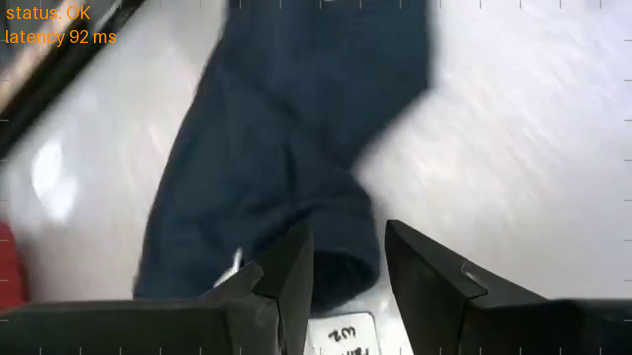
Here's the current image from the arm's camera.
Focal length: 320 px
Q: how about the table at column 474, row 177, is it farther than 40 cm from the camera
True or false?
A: False.
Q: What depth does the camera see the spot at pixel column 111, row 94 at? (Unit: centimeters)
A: 40.1 cm.
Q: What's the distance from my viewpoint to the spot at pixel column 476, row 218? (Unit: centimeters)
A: 18.7 cm.
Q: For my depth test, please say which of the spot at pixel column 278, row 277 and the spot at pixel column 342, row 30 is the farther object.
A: The spot at pixel column 342, row 30.
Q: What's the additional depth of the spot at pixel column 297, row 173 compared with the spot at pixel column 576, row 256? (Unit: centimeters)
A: 5.6 cm.
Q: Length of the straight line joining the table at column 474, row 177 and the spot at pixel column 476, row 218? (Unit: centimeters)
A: 2.5 cm.
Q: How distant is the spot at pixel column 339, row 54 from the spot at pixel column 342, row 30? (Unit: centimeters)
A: 2.0 cm.
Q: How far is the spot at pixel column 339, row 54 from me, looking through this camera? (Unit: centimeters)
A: 23.5 cm.
